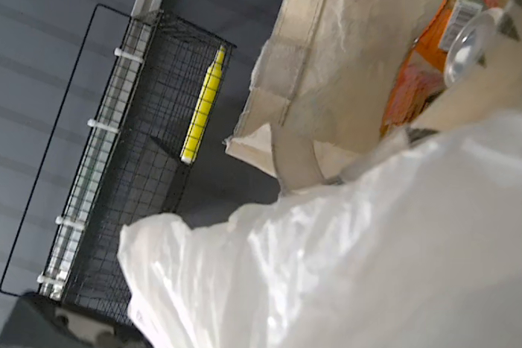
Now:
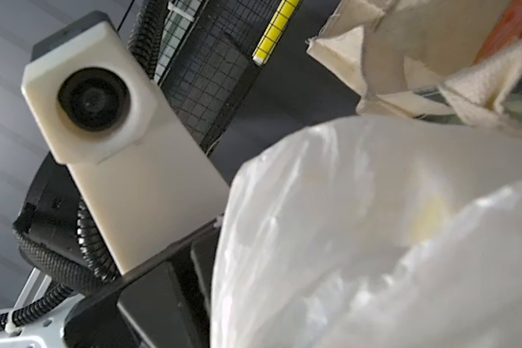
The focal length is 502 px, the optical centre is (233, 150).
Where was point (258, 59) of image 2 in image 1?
[186, 159]
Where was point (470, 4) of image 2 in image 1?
[365, 76]
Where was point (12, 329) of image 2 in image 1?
moved
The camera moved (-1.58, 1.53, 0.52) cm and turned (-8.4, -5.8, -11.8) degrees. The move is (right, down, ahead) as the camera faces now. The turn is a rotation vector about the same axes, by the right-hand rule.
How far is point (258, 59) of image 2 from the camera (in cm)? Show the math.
Match in image 1: (186, 159)
Lens distortion: small, but non-square pixels can throw off triangulation
Depth ≈ 51.7 cm
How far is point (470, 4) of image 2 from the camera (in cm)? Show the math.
Match in image 1: (365, 76)
Lens distortion: small, but non-square pixels can throw off triangulation
Depth ≈ 34.4 cm
